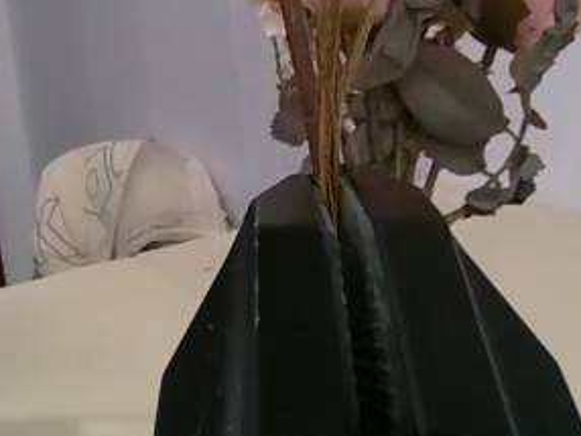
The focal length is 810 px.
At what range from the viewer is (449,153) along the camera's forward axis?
0.214 m

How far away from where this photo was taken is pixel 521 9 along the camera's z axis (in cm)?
20.3

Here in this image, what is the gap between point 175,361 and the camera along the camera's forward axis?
70 mm

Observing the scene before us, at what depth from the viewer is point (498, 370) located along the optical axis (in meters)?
0.066

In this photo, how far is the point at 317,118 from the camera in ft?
0.327

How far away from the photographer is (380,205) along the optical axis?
0.082m

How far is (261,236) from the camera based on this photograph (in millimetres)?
76

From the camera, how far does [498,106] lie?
8.28 inches
